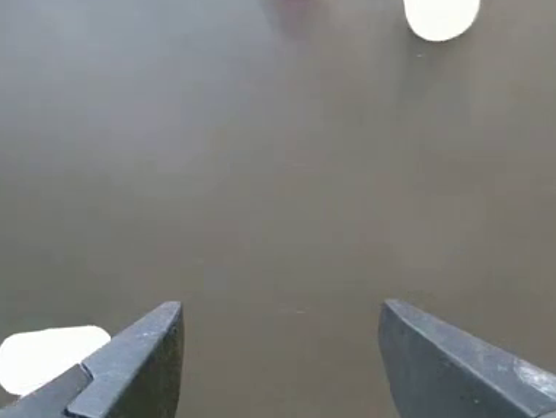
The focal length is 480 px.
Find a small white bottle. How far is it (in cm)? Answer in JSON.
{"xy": [443, 8], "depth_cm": 21.8}
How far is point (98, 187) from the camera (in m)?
0.320
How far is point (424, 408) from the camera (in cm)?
8.8
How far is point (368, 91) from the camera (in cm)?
25.4
